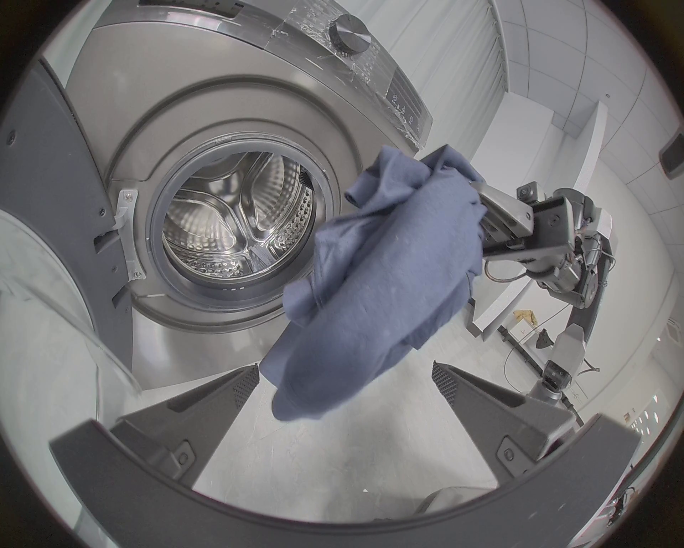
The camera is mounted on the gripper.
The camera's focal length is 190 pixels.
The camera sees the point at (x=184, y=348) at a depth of 304 mm.
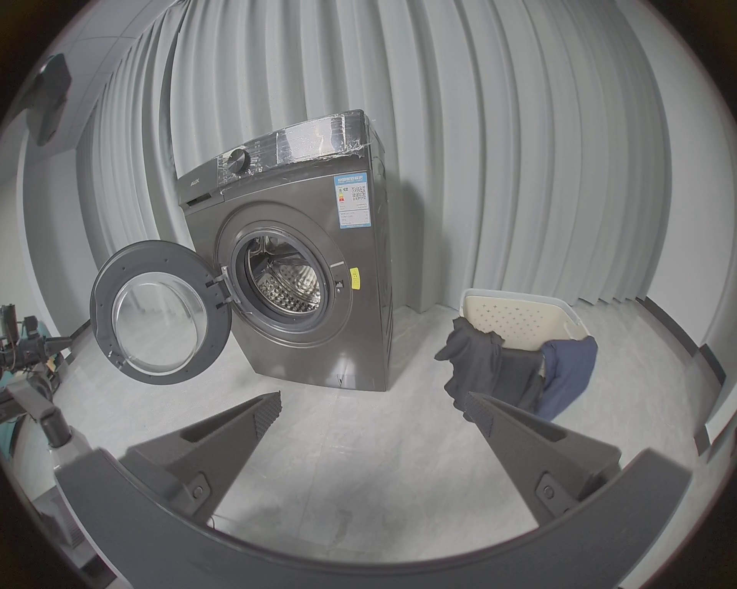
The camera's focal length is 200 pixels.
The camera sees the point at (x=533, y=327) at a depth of 594 mm.
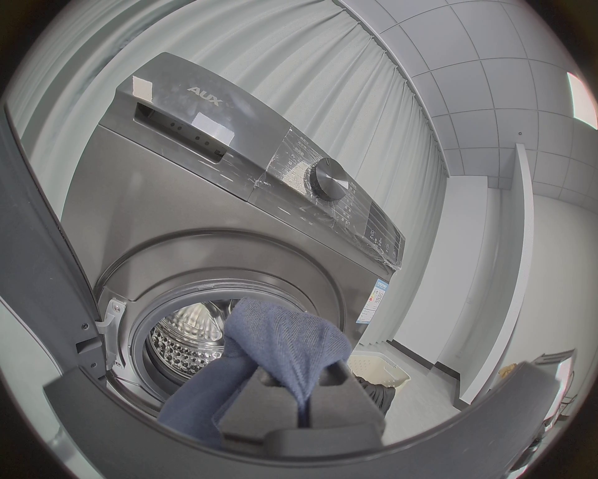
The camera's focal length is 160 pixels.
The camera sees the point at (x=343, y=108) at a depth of 860 mm.
